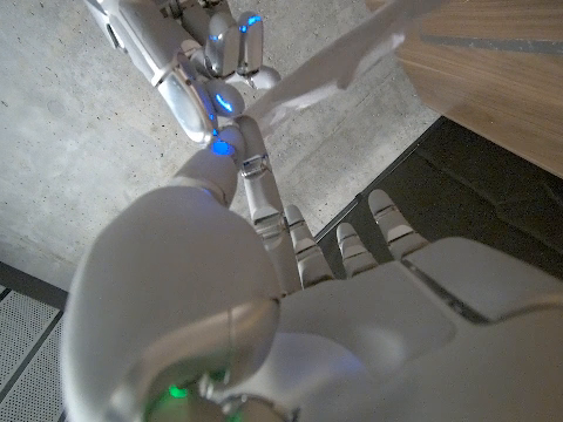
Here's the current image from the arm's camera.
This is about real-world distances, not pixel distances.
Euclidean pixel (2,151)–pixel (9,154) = 1.8 cm
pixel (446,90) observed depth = 61.2 cm
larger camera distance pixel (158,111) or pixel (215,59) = Pixel (158,111)
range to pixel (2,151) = 84.4 cm
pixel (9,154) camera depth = 84.9 cm
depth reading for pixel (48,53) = 72.5 cm
